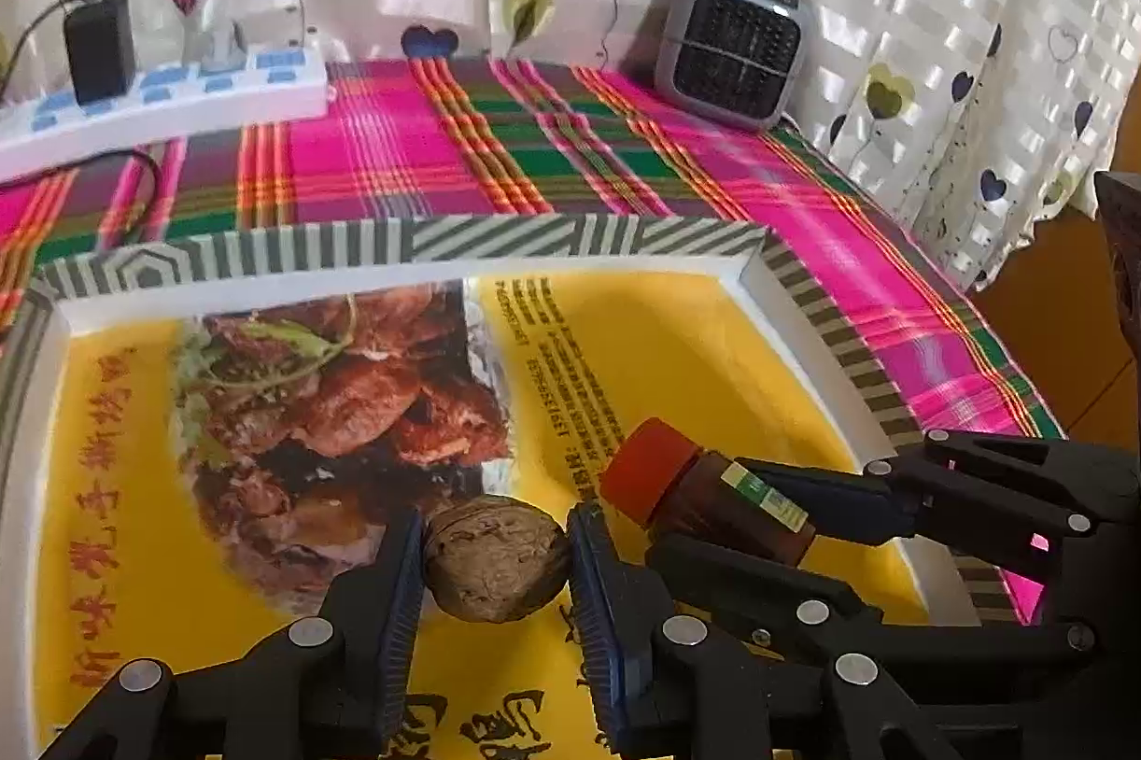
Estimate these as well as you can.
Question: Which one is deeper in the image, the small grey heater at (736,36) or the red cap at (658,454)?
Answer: small grey heater

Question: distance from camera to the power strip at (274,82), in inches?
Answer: 12.1

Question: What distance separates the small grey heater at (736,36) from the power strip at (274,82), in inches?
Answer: 13.7

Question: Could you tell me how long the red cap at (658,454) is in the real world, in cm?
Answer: 2.6

